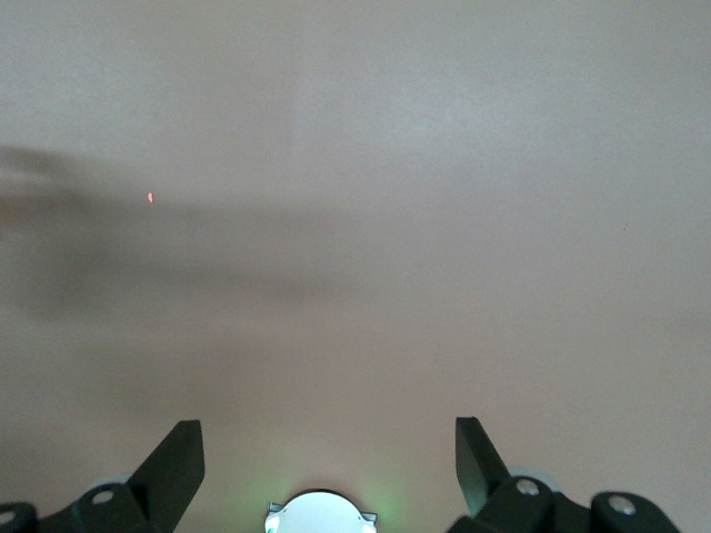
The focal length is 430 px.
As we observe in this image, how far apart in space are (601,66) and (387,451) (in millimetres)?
640

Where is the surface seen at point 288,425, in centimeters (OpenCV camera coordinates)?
(-11.4, 25.6, 69.6)

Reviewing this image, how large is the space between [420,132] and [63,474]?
31.96 inches

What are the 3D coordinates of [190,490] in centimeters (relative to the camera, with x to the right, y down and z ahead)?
(-5.5, 7.2, 13.9)

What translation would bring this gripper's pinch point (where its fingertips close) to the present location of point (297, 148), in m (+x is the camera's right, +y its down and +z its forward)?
(-0.072, -0.222, 0.415)

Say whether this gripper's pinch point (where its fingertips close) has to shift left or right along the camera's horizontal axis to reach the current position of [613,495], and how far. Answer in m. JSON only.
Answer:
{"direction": "right", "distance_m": 0.070}

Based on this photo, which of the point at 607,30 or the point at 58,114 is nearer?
the point at 607,30

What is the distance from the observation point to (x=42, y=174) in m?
0.595

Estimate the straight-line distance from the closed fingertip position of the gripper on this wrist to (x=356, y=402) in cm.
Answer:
54.1

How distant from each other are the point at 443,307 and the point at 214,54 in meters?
0.463

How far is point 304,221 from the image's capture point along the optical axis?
0.606 meters

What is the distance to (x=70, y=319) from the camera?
2.144 ft

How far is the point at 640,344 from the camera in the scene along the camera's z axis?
25.38 inches

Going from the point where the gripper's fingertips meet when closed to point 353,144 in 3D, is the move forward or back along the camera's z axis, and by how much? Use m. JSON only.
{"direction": "forward", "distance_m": 0.413}

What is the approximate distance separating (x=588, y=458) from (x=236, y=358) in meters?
0.594

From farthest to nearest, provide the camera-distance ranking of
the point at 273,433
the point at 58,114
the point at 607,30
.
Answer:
the point at 273,433 → the point at 58,114 → the point at 607,30

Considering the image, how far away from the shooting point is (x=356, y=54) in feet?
1.793

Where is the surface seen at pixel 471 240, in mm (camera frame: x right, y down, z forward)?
(160, -39, 608)

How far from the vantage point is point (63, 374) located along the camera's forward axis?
68.0 cm

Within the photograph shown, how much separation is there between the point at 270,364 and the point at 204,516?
328mm

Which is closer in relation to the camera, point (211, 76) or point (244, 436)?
point (211, 76)

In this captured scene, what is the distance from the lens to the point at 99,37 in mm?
546

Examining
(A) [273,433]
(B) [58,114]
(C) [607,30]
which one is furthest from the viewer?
(A) [273,433]

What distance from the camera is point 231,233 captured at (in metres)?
0.613

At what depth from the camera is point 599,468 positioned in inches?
27.73

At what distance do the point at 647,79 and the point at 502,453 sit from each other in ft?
1.917

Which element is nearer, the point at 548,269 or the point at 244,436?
the point at 548,269
